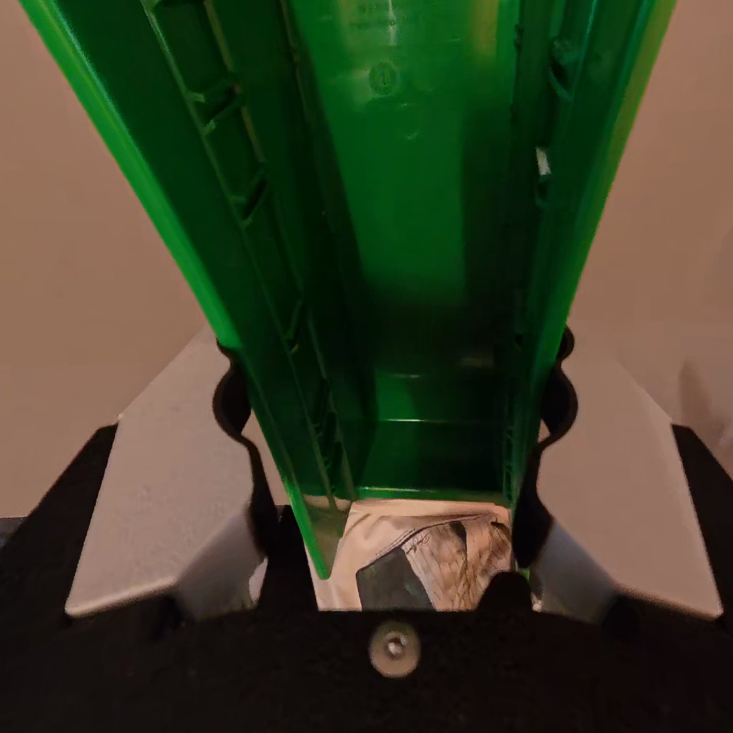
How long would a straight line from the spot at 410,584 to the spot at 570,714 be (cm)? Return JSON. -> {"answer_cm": 55.0}
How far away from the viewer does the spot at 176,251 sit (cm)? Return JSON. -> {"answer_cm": 10.0}
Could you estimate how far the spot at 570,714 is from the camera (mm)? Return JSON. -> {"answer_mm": 44}
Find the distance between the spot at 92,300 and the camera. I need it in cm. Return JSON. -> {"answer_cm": 35.1}
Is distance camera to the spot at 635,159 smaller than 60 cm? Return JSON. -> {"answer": true}
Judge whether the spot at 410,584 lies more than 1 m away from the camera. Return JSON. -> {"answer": false}
